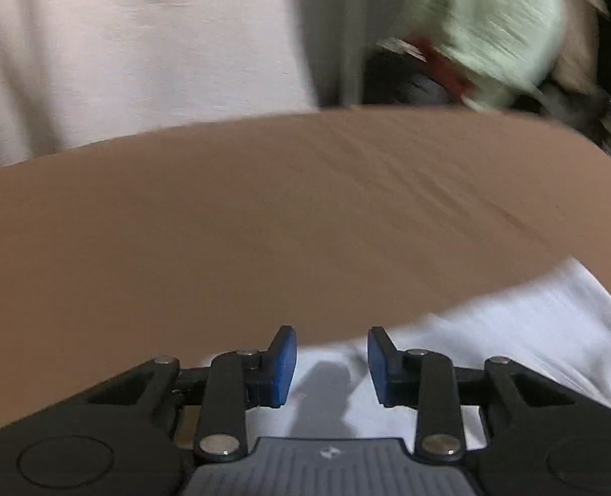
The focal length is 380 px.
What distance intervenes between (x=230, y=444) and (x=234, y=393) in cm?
2.1

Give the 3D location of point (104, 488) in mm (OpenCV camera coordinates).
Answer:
(-34, 39, 46)

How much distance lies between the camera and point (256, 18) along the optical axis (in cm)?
60.6

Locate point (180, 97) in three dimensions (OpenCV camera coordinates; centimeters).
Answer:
(-23.0, -27.5, 62.5)

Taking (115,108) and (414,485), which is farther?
(115,108)

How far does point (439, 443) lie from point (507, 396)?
0.084 ft

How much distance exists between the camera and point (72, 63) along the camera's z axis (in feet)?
1.66

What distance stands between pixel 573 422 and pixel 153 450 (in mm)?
81

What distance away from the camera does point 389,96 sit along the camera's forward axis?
35.23 inches

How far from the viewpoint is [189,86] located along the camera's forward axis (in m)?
0.62

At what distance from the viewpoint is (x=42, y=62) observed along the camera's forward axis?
47.8 centimetres

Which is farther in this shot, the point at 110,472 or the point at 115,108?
the point at 115,108

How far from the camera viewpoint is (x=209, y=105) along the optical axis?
65.2cm

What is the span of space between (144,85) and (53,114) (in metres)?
0.18

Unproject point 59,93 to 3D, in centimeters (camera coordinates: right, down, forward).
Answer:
(-43.1, -27.1, 51.3)

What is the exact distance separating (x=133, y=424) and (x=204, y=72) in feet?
2.23

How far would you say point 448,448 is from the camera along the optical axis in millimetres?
58

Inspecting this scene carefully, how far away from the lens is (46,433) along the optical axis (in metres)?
0.06

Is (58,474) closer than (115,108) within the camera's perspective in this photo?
Yes

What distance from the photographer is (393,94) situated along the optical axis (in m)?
0.90

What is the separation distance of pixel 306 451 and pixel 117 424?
37 mm
